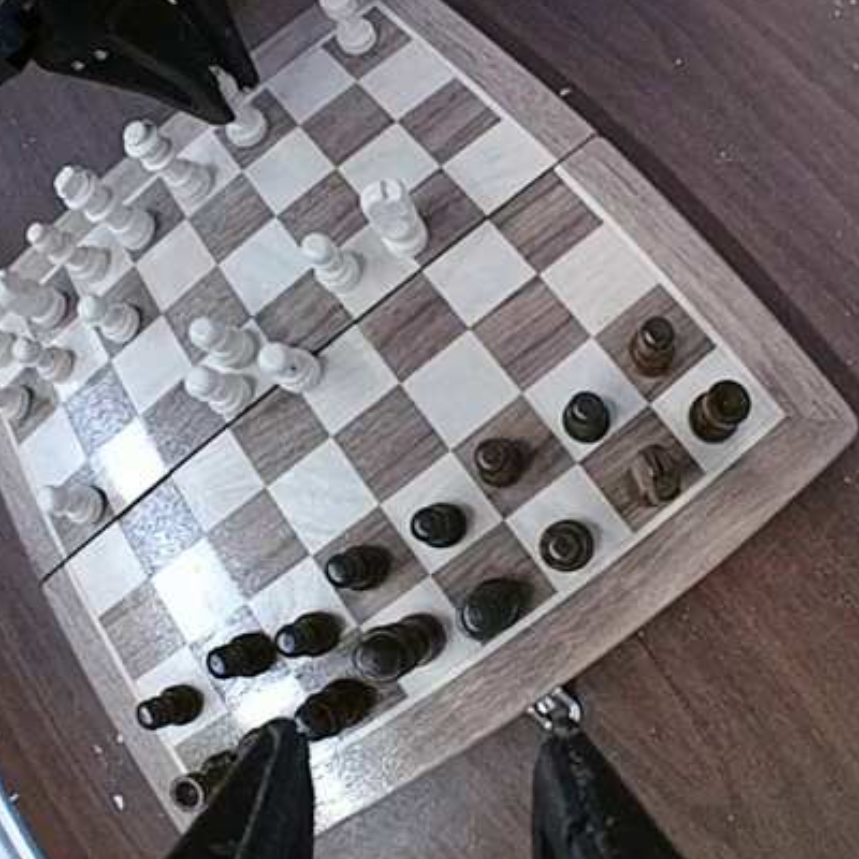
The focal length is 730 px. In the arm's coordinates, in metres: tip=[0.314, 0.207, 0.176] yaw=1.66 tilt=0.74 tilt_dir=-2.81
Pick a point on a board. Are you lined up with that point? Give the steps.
Board: at (462, 344)
Where the gripper would land, going straight down: (514, 651)
Error right in the image: about -0.014 m
Error up in the image: about 0.105 m
Image right, in the arm's axes = (cos(yaw), sin(yaw)) = (cos(1.66), sin(1.66)) = (-0.089, 0.996)
Image up, in the arm's axes = (-sin(yaw), cos(yaw)) = (-0.996, -0.089)
Move = error right * image right + error up * image up = -0.014 * (-0.089, 0.996) + 0.105 * (-0.996, -0.089) = (-0.103, -0.023) m
Goal = tip + move = (0.314, 0.207) + (-0.103, -0.023) = (0.211, 0.184) m
Distance to move = sqrt((-0.103)^2 + (-0.023)^2) = 0.106 m
Lined up (within 0.02 m)? 0.106 >= 0.02, so no
